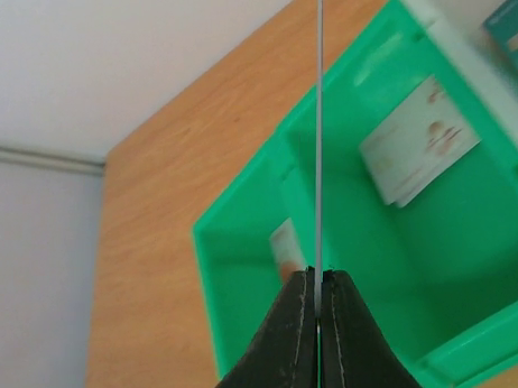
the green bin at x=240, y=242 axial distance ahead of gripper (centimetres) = 22
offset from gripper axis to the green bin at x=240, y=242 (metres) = 0.06 to the left, 0.16 down
